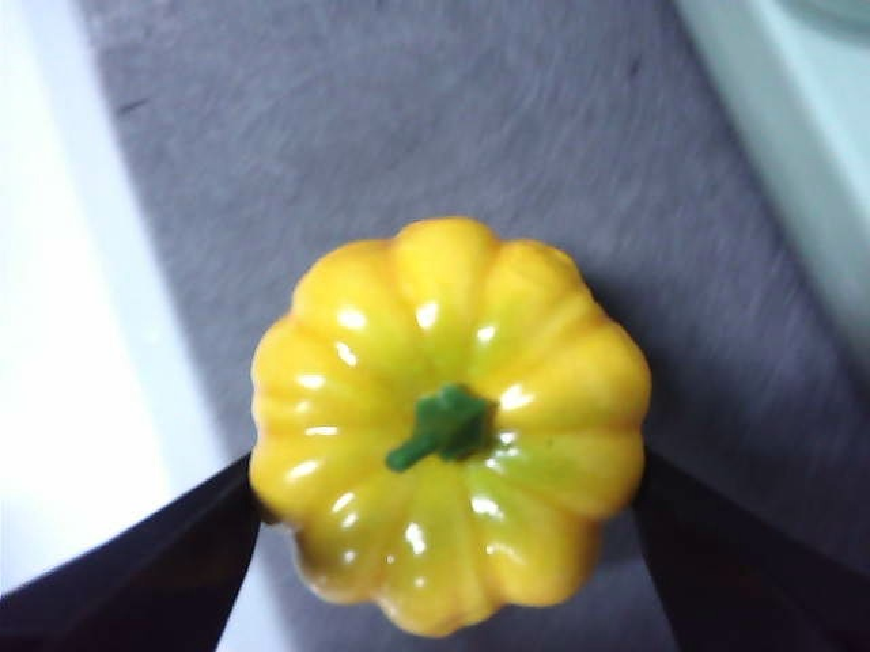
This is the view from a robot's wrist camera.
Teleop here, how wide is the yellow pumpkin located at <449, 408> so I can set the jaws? Looks like 0.066 metres.
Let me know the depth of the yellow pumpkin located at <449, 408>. The depth is 0.093 metres.
